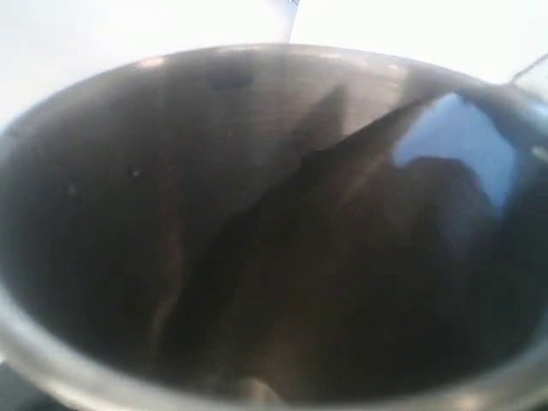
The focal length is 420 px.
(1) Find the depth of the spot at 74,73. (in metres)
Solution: That's 0.432 metres.
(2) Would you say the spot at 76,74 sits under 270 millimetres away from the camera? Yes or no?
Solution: No
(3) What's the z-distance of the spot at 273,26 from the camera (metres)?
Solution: Somewhere near 0.588 metres.
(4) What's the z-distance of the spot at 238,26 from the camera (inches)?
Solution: It's 21.9 inches away.
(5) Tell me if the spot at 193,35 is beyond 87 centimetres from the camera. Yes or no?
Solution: No
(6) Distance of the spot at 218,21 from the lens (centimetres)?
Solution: Looks like 53.9 centimetres.
